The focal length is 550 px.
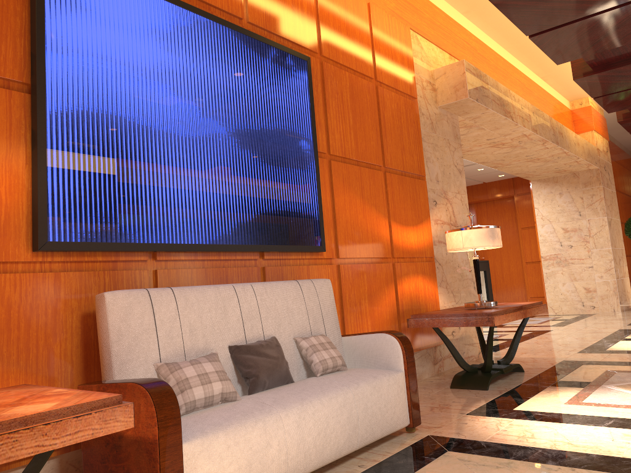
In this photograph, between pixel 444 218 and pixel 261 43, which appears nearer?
pixel 261 43

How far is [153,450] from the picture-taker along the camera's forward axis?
6.20 ft

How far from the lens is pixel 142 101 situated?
2.85 metres

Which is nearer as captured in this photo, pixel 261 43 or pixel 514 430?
pixel 514 430

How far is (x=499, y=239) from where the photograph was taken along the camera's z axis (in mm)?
4476

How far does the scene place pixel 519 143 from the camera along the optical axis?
799 cm

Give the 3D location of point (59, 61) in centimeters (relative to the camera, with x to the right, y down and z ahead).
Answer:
(-118, -71, 253)

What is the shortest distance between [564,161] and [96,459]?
930cm

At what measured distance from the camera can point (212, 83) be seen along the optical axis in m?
3.26

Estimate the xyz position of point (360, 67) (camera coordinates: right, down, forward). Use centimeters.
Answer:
(39, -127, 471)

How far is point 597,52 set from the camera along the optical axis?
6.21m

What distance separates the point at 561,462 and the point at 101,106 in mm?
2742

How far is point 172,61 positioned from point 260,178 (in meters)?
0.88

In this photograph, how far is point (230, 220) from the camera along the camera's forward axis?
10.5 ft

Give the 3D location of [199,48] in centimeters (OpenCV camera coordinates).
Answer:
(-68, -98, 322)

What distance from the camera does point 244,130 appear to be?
3415mm

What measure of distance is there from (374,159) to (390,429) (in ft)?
7.78

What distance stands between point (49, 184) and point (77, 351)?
29.8 inches

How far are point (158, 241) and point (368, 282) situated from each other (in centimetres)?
201

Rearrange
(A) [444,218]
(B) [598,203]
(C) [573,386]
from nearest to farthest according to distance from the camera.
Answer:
1. (C) [573,386]
2. (A) [444,218]
3. (B) [598,203]

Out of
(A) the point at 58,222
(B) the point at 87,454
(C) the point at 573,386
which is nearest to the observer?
(B) the point at 87,454

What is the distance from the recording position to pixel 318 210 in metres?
3.88

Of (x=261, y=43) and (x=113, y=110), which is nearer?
(x=113, y=110)
